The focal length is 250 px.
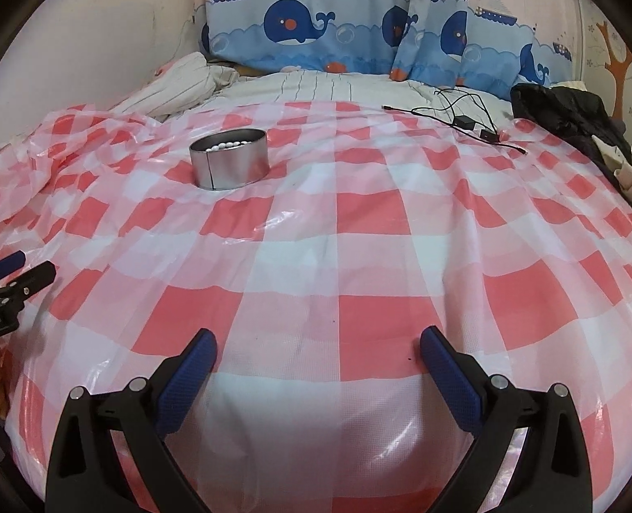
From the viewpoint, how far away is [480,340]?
99 mm

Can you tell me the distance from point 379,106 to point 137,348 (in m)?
0.676

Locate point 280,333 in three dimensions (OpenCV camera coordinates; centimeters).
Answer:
(-1.7, 3.7, 11.8)

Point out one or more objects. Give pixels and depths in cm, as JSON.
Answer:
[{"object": "checked plastic sheet", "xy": [374, 248], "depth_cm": 17.2}]

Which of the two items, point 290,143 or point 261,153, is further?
point 290,143

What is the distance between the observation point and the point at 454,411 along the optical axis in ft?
0.221

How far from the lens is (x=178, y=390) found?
0.070 m

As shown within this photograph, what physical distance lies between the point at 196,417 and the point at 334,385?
62mm

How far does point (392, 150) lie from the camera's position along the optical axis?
0.280m

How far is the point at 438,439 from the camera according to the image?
0.074 m

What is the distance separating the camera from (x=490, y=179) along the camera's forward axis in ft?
0.726

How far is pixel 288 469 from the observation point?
0.071 metres

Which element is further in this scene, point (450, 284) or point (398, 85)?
point (398, 85)

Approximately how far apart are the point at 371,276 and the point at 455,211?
4.03 inches

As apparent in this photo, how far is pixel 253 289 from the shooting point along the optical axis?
15.1 cm

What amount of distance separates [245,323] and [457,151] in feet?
1.009

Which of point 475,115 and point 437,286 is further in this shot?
point 475,115

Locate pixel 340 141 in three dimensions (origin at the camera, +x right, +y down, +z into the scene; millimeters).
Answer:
(34, -158, 319)
